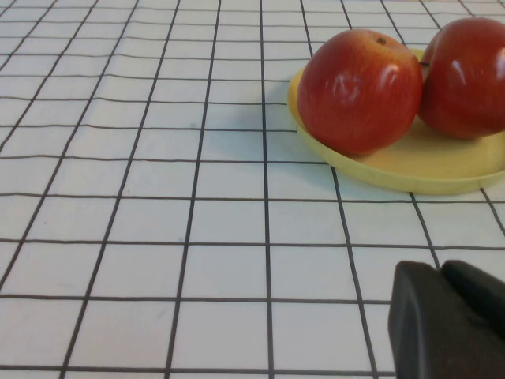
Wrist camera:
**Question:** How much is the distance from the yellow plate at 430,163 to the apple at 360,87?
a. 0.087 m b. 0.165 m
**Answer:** a

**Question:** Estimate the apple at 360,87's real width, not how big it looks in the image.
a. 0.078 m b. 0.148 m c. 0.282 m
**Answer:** a

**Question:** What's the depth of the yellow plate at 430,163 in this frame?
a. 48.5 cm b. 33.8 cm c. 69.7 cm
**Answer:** b

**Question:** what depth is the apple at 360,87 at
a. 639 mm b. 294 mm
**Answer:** b

